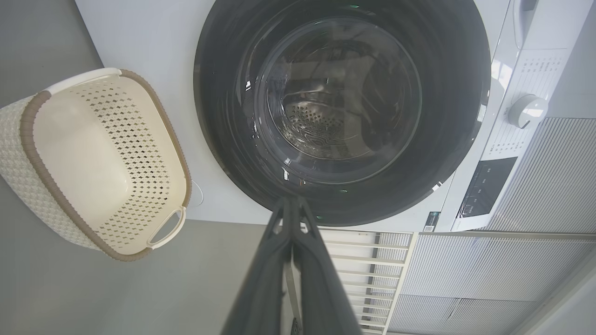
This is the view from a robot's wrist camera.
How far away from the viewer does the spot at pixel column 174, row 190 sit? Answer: approximately 47.3 centimeters
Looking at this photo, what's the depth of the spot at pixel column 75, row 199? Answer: approximately 39.0 centimeters
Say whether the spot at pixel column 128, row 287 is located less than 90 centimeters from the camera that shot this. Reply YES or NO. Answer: YES
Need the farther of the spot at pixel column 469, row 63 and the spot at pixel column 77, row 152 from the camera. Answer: the spot at pixel column 77, row 152
